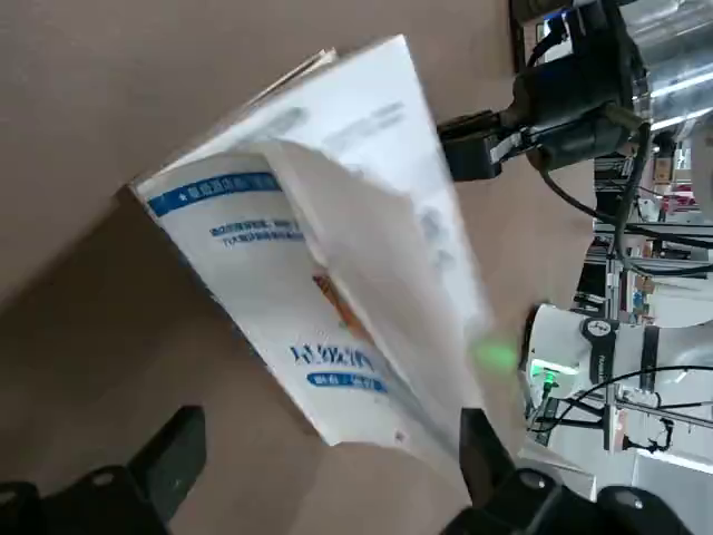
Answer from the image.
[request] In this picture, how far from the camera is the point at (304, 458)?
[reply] 0.325 m
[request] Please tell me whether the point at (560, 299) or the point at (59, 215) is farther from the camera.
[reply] the point at (560, 299)
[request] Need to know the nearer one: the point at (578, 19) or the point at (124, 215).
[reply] the point at (124, 215)
